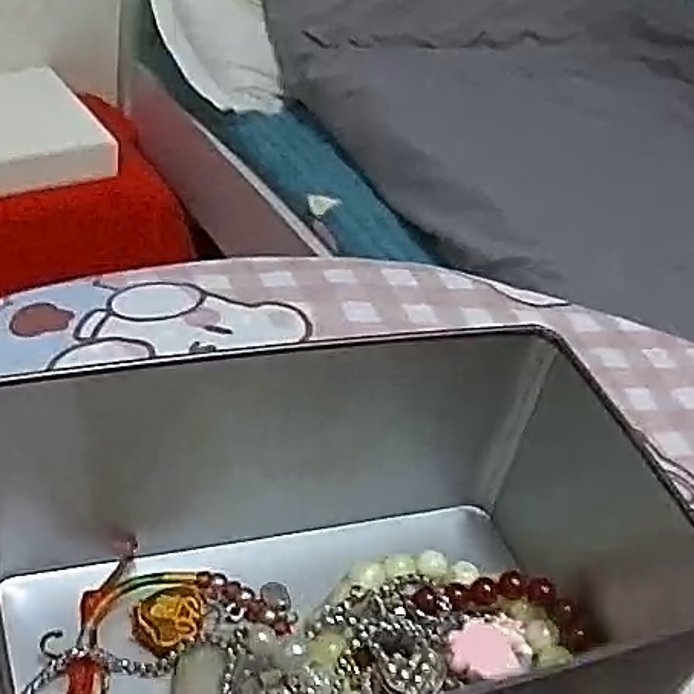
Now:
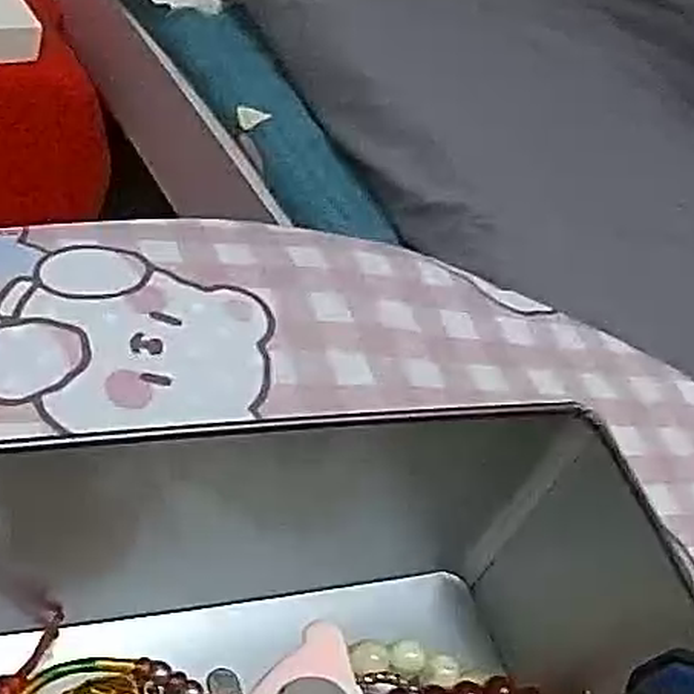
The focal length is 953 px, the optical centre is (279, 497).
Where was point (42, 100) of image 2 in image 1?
[126, 211]
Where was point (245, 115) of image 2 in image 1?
[316, 203]
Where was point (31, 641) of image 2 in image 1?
[112, 566]
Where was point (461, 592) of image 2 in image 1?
[482, 519]
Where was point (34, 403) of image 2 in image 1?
hidden
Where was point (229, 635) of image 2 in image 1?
[280, 559]
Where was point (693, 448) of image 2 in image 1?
out of view
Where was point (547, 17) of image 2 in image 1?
[589, 74]
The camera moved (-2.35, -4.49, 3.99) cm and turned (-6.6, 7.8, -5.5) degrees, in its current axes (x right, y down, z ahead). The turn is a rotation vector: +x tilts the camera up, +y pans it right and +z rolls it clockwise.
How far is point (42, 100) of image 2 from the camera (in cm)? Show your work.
Same point in image 1: (126, 211)
Lens distortion: too large to triangulate
Estimated depth ~ 97.8 cm
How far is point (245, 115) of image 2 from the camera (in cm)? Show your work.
Same point in image 1: (316, 203)
Lens distortion: too large to triangulate
Estimated depth ~ 89.0 cm
